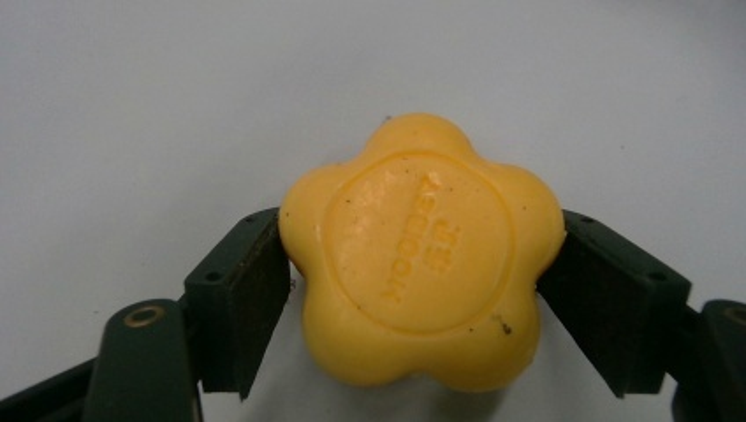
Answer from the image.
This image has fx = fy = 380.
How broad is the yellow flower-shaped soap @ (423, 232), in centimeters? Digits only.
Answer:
5.4
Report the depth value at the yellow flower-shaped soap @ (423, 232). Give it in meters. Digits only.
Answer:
0.073
